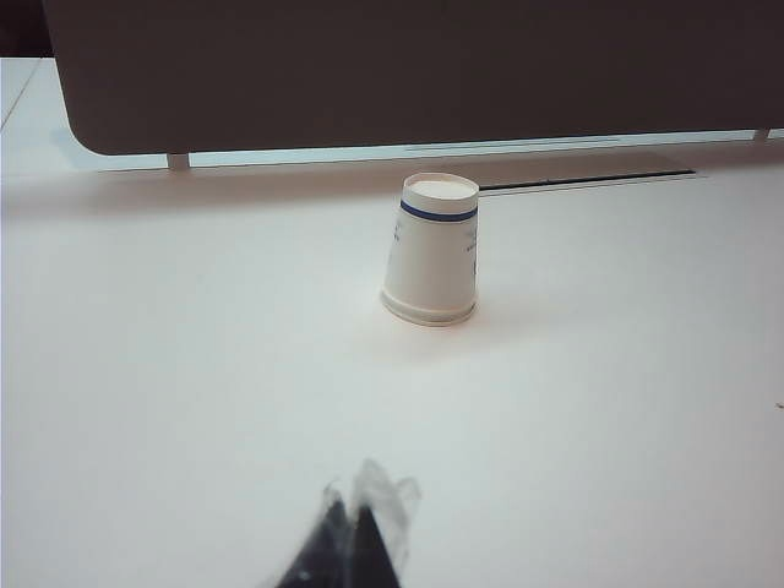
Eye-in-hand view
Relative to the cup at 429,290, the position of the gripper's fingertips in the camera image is lower.
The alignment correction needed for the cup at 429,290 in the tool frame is 0.026 metres right and 0.113 metres down.
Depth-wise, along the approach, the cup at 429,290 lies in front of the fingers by 0.291 metres.
